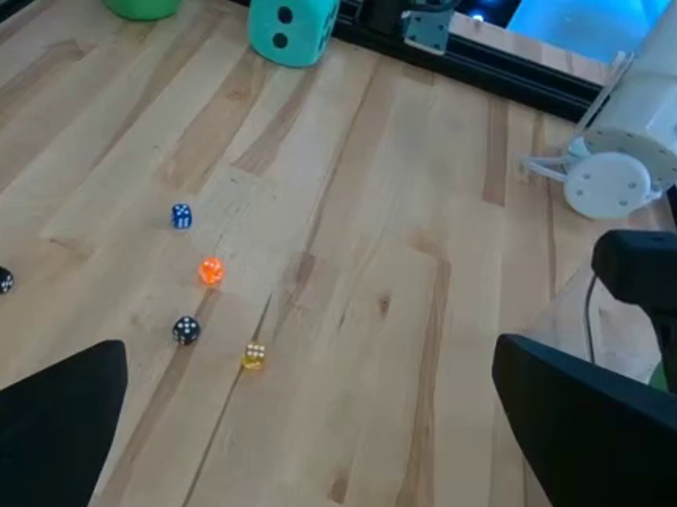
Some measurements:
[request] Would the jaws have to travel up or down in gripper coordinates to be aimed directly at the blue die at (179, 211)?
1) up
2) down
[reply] 2
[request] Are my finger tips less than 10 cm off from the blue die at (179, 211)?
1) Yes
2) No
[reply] 2
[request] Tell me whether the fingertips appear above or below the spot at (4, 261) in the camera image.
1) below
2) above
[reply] 1
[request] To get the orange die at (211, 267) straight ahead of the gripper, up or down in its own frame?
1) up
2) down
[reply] 2
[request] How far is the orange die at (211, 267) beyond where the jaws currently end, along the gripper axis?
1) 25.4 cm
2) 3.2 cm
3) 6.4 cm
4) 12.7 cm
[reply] 1
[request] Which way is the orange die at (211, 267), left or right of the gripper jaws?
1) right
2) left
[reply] 2
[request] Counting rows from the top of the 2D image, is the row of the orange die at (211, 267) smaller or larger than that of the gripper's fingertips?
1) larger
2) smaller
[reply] 2
